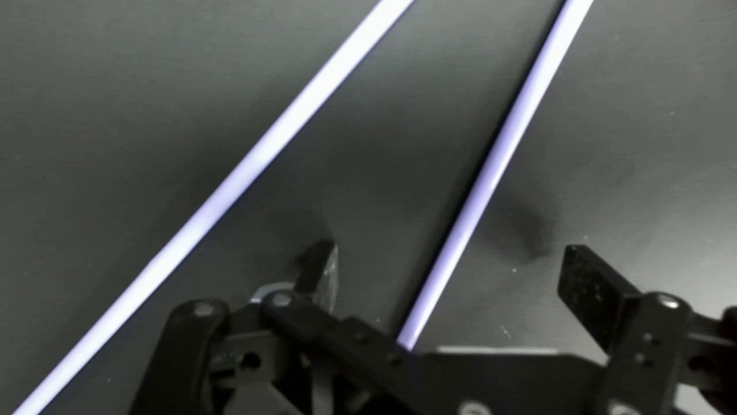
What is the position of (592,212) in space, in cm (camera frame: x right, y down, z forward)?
(8.6, 0.1, 16.4)

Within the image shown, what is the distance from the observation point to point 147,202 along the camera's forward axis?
14.0 centimetres

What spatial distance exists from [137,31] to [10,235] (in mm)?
80

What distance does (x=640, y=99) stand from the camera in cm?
14.9

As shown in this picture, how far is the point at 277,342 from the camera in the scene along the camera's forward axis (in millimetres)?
113

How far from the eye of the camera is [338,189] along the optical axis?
0.147m

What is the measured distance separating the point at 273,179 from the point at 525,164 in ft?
0.294

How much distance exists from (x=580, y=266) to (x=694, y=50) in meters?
0.083

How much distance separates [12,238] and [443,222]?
14.6 cm

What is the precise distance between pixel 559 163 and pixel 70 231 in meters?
0.171

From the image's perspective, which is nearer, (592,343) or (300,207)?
(300,207)

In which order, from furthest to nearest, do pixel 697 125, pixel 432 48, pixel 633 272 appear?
1. pixel 633 272
2. pixel 697 125
3. pixel 432 48

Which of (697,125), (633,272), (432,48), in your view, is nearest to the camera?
(432,48)

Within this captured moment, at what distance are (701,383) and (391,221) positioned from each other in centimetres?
10.1

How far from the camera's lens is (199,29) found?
0.123 meters

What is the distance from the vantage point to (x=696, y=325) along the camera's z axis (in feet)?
0.368

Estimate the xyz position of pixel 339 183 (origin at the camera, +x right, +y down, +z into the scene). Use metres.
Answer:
(-0.011, -0.009, 0.146)

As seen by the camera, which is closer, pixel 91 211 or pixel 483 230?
pixel 91 211

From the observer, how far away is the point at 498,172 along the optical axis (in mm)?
150

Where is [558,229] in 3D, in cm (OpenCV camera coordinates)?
(7.4, 0.8, 16.5)

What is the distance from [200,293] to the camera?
0.511 ft

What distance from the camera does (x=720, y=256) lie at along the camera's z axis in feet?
0.594

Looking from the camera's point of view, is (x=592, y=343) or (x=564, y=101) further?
(x=592, y=343)
